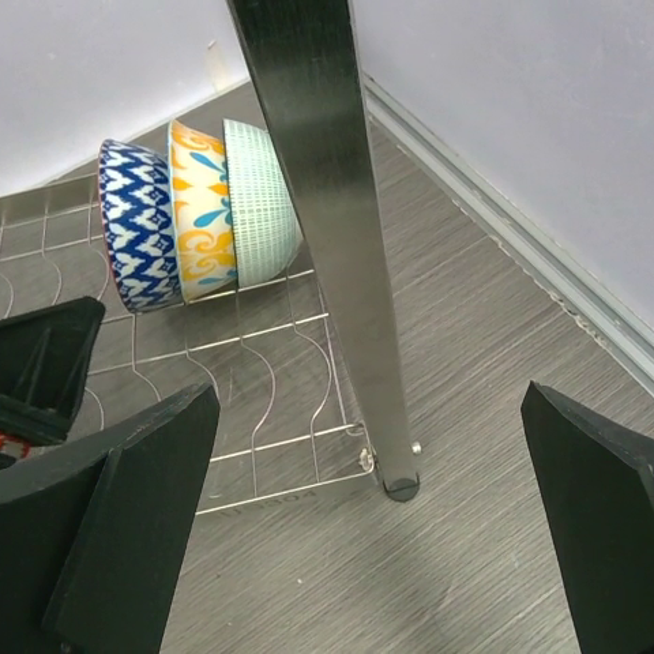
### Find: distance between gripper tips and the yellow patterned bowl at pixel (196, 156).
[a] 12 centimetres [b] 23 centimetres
b

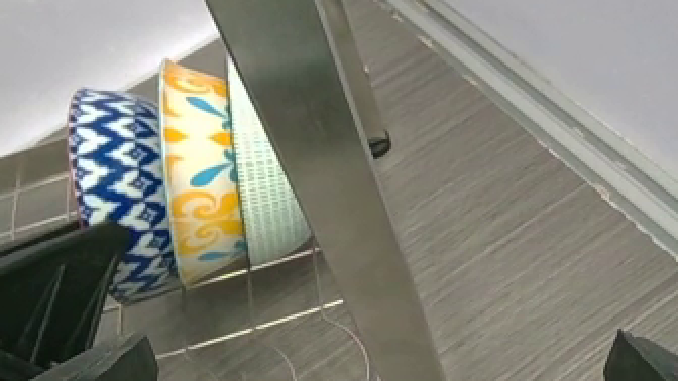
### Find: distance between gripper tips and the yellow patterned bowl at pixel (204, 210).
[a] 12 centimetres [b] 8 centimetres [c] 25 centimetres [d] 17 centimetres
c

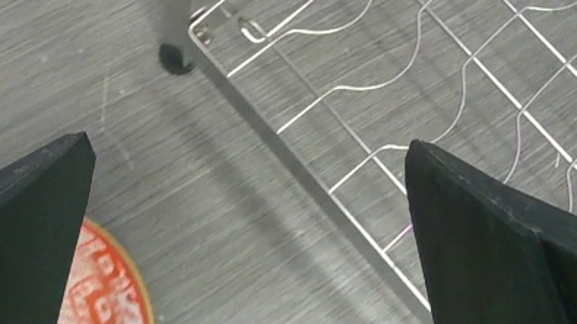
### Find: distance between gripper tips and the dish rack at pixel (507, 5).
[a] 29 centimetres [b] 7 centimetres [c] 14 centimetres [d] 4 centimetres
a

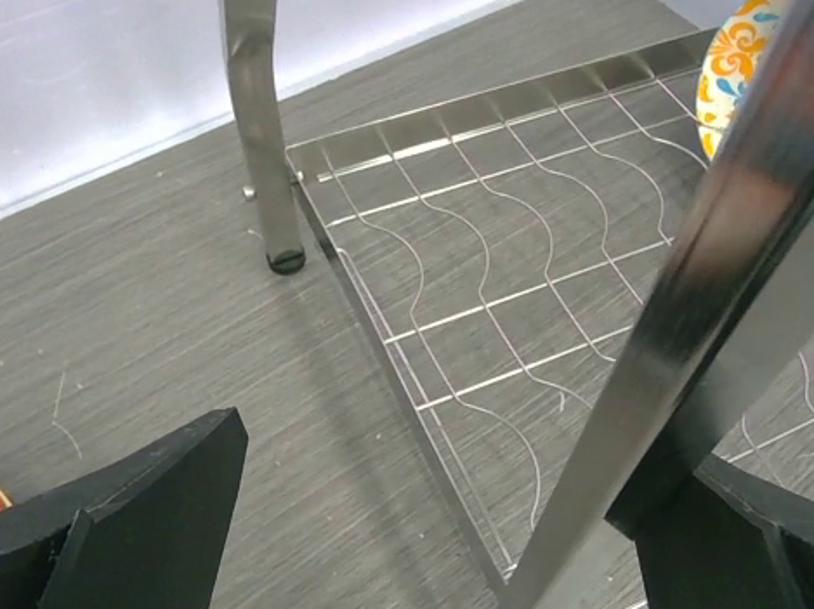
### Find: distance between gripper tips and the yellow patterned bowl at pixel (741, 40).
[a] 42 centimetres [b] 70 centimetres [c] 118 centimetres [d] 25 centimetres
a

